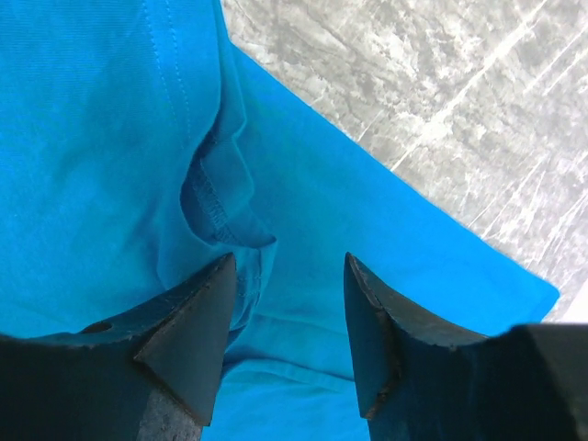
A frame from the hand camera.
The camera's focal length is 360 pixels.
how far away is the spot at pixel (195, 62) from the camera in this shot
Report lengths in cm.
12.7
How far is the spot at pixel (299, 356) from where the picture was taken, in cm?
20.9
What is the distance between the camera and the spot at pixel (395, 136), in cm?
20.0
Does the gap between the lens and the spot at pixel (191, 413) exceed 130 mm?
no
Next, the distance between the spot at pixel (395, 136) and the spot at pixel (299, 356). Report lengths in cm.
13.7
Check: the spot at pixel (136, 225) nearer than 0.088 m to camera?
no
